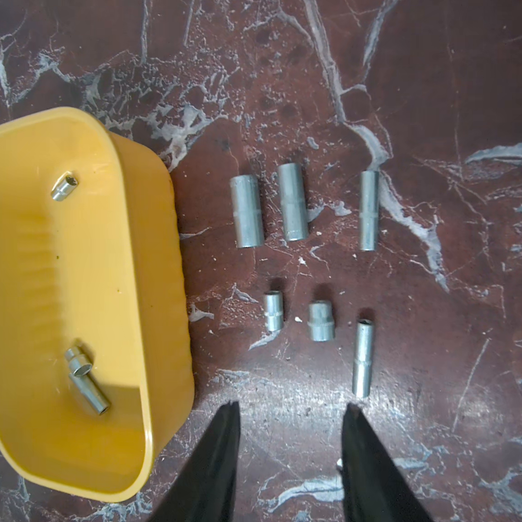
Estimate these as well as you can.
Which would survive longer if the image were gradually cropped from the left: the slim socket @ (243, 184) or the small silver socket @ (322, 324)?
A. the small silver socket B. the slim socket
A.
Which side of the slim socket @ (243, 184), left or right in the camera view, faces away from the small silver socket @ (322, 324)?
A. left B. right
A.
